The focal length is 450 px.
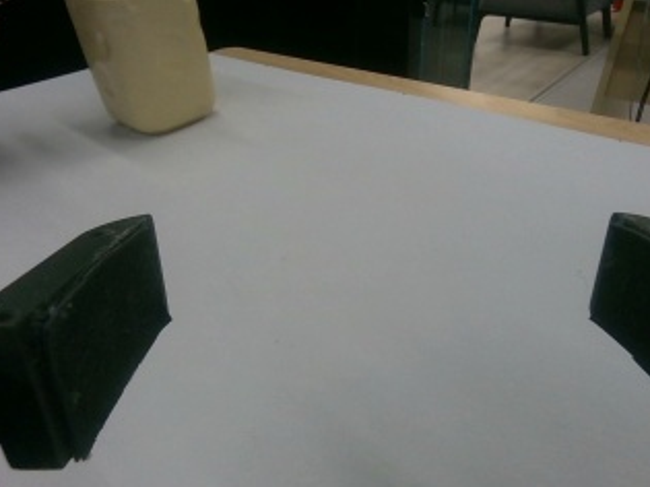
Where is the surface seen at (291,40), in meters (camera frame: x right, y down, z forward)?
(-0.103, -0.644, 1.424)

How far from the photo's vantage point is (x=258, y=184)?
327 mm

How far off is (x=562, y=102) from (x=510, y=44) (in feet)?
3.956

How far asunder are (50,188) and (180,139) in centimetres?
11.0

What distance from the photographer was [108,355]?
7.5 centimetres

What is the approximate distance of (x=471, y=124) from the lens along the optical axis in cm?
38.5

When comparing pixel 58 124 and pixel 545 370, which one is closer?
pixel 545 370

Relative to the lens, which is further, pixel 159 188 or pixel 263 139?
pixel 263 139

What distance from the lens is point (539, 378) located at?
179 mm

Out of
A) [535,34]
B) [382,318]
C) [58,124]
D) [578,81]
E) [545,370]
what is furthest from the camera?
[535,34]

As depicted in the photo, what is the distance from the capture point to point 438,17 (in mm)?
1684

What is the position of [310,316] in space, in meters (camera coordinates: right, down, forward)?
(-0.007, 0.036, 0.219)

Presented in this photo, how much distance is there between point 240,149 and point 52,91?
0.308 m

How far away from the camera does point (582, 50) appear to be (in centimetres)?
290.9

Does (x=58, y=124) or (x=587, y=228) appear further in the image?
(x=58, y=124)

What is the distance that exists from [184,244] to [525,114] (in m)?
0.360

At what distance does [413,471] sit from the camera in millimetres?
154

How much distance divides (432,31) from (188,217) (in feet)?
5.448

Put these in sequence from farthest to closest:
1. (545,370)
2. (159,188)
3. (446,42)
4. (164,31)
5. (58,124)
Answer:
(446,42) → (58,124) → (164,31) → (159,188) → (545,370)

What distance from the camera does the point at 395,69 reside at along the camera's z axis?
5.128 feet

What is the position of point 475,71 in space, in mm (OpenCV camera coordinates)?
(945, -1080, 2761)

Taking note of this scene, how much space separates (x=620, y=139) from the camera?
14.92 inches

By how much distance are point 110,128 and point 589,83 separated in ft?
9.104
